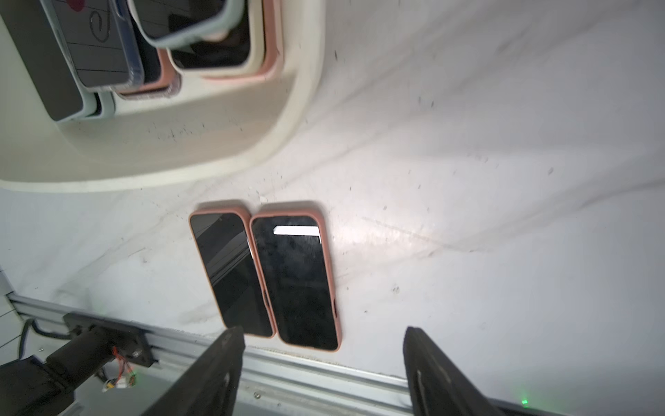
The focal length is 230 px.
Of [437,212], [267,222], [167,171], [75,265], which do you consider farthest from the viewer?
[75,265]

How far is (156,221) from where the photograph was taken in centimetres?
27.4

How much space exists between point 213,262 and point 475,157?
258mm

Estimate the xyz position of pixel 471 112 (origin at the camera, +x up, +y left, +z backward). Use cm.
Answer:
(5.8, -9.6, -15.2)

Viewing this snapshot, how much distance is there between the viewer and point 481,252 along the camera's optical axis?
0.579 ft

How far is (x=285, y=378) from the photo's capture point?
29.4cm

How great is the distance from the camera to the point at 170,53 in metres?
0.161

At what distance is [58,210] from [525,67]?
53.8cm

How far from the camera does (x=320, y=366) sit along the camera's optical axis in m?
0.268

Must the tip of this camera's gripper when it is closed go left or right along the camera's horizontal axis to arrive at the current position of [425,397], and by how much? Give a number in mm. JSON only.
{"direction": "right", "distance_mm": 35}

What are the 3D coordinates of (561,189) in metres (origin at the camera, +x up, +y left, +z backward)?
(0.011, -0.154, -0.150)

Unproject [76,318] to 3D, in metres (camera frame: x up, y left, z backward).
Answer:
(-0.179, 0.431, -0.403)

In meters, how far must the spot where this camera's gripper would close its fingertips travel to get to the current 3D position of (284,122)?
0.091

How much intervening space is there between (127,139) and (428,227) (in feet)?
1.014

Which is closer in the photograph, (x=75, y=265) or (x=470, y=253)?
(x=470, y=253)

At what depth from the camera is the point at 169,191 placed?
252mm

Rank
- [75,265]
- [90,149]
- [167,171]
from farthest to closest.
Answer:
[75,265] → [90,149] → [167,171]

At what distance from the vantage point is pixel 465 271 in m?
0.185

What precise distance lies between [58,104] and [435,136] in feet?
1.159

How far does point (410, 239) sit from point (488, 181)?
0.218 ft

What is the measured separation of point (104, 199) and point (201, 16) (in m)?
0.267

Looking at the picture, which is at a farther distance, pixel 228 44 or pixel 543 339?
pixel 543 339

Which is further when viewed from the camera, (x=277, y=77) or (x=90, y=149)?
(x=90, y=149)

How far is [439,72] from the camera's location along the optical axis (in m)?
0.150

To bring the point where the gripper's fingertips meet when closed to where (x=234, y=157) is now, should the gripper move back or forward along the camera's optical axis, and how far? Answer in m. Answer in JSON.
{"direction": "forward", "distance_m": 0.027}

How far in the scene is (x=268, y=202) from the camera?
0.219m

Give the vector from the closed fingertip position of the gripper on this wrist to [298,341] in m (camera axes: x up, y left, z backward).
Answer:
(-0.086, 0.029, -0.160)
